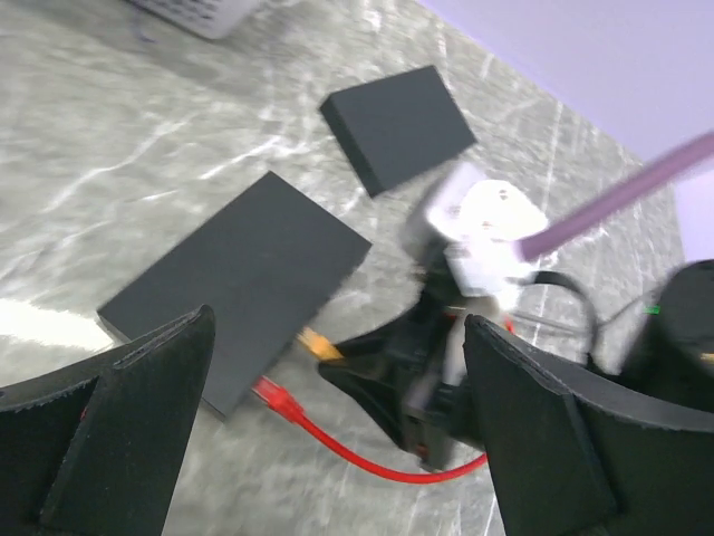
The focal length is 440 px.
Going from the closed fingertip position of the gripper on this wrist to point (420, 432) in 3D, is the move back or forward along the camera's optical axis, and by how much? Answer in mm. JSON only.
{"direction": "forward", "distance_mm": 72}

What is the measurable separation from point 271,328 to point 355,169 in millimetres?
187

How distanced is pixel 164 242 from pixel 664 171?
11.31 inches

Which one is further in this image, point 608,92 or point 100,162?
point 608,92

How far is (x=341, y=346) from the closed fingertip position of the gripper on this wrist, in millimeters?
141

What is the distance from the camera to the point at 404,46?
50.1 centimetres

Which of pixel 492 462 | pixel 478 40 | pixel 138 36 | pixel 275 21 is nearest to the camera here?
pixel 492 462

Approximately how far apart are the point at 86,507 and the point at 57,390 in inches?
0.90

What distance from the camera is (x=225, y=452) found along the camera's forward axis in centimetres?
29.1

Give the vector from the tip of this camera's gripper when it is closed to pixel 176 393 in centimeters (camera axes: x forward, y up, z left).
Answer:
(-3.0, -1.6, 4.3)

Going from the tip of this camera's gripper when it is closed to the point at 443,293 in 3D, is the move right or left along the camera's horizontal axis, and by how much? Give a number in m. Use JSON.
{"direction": "right", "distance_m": 0.037}

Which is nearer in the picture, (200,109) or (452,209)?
(452,209)

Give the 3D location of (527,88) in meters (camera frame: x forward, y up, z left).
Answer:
(0.619, 0.260, -0.245)

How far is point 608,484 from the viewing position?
66 millimetres

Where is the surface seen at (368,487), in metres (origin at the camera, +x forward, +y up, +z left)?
(0.337, -0.168, -0.010)

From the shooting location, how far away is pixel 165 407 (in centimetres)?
11.3

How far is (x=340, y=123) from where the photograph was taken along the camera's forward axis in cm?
39.4

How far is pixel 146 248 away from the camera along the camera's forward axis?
11.75 inches

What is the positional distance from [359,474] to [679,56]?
0.66m

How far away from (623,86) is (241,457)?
0.69 m

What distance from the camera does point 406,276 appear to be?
412mm

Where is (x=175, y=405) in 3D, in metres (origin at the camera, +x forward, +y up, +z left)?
(0.119, -0.037, 0.049)

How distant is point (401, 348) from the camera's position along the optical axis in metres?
0.19

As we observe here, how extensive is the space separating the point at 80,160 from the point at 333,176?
0.20 m

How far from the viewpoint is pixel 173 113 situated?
33.4 centimetres

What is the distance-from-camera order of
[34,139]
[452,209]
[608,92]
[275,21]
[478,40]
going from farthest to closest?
[608,92], [478,40], [275,21], [34,139], [452,209]

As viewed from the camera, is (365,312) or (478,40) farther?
(478,40)
